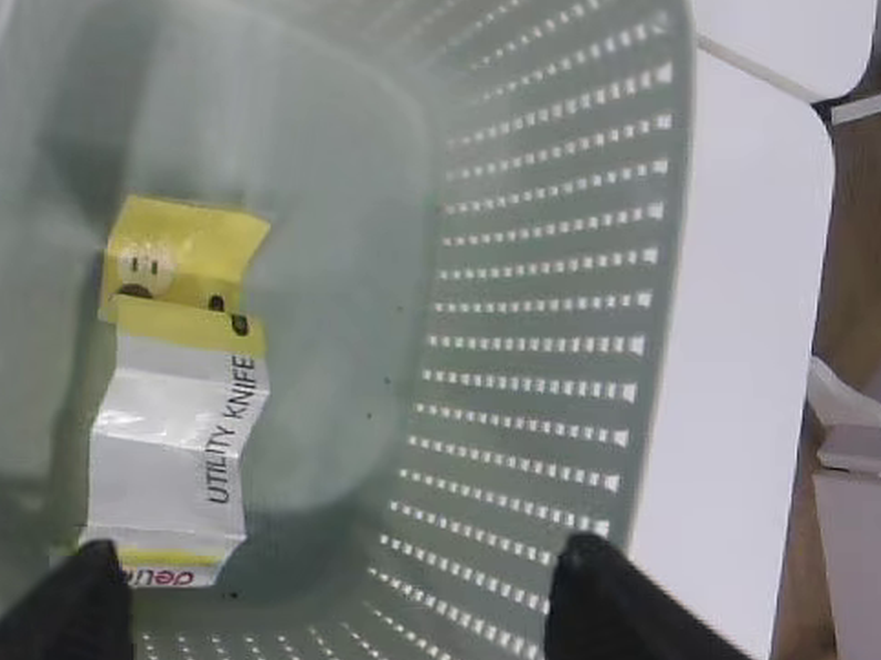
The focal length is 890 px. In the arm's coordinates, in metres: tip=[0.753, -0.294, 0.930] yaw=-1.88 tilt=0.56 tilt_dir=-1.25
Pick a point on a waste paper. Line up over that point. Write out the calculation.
Waste paper: at (181, 428)
Where the gripper would land: (123, 437)
Gap right in the picture ≈ 0.013 m
Gap up in the picture ≈ 0.001 m
Picture right, in the arm's axes = (cos(yaw), sin(yaw)) = (cos(-1.88), sin(-1.88)) = (-0.304, -0.953)
Picture up, in the arm's axes = (-sin(yaw), cos(yaw)) = (0.953, -0.304)
Move = gap right × picture right + gap up × picture up = 0.013 × (-0.304, -0.953) + 0.001 × (0.953, -0.304) = (-0.003, -0.013) m
New position = tip + move = (0.753, -0.294) + (-0.003, -0.013) = (0.750, -0.307) m
Distance to move = √((-0.003)² + (-0.013)²) = 0.013 m
Lined up already (within 0.02 m)? 0.013 < 0.02, so yes
